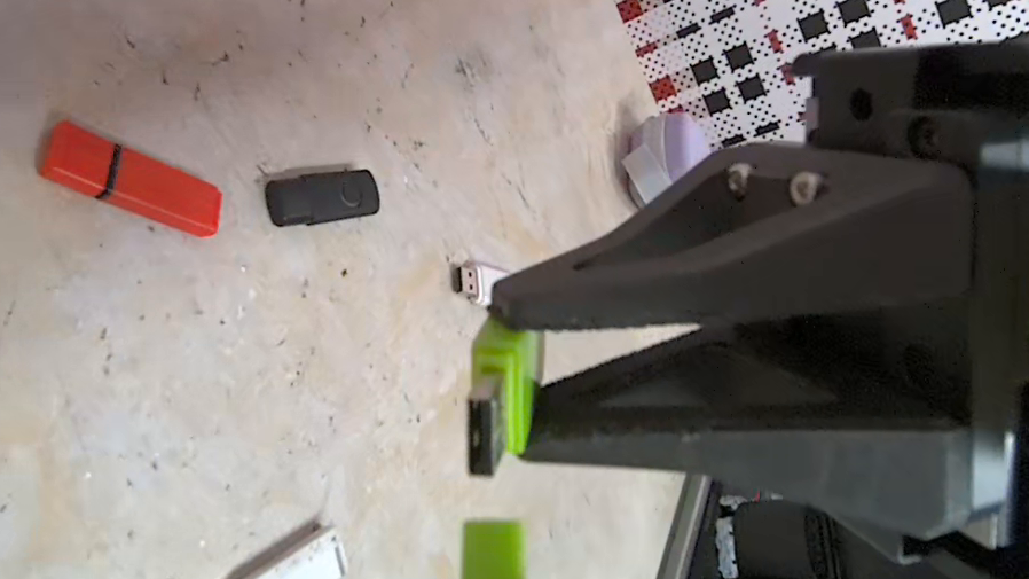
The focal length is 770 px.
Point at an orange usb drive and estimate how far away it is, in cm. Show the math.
Pixel: (112, 172)
Opposite edges: (47, 145), (219, 219)
Size in the image = sqrt((219 - 47)^2 + (219 - 145)^2) = 187 px
Real size: about 5.6 cm
Depth = focal length * real size / size in the image = 770 * 5.6 / 187 = 23.1 cm
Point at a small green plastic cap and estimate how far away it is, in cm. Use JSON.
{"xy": [494, 578], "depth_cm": 9.8}
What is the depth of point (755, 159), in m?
0.17
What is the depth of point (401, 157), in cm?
36.8
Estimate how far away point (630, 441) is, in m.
0.14
